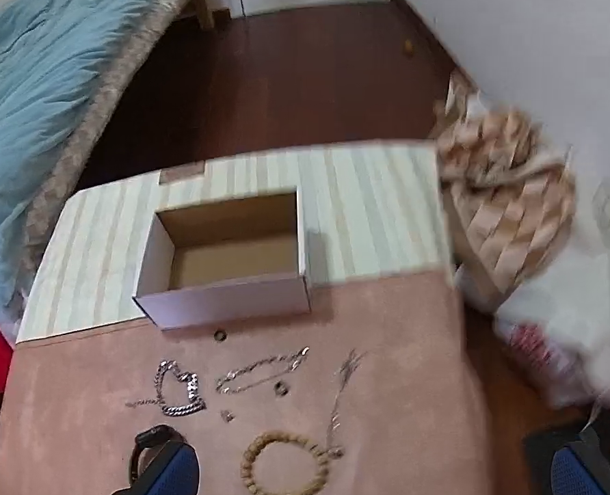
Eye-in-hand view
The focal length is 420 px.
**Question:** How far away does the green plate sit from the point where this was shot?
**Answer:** not in view

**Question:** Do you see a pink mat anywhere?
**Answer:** yes

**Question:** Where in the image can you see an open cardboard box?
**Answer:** (228, 263)

